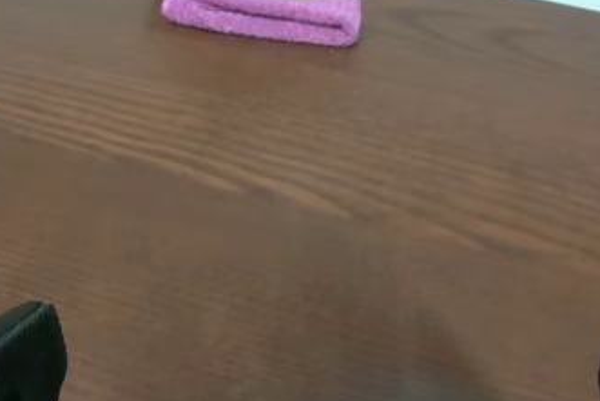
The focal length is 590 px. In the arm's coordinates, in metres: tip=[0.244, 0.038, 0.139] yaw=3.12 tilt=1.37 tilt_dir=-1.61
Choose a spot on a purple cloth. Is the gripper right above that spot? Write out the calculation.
Purple cloth: at (318, 19)
Where the gripper would land: below the picture
Offset right in the picture ≈ 0.006 m
Offset up in the picture ≈ 0.356 m
Picture right, in the arm's axes = (cos(yaw), sin(yaw)) = (cos(3.12), sin(3.12)) = (-1.000, 0.022)
Picture up, in the arm's axes = (-sin(yaw), cos(yaw)) = (-0.022, -1.000)
Move = offset right × picture right + offset up × picture up = 0.006 × (-1.000, 0.022) + 0.356 × (-0.022, -1.000) = (-0.014, -0.356) m
New position = tip + move = (0.244, 0.038) + (-0.014, -0.356) = (0.230, -0.318) m
Distance to move = √((-0.014)² + (-0.356)²) = 0.356 m
Lined up (within 0.02 m)? 0.356 ≥ 0.02, so no
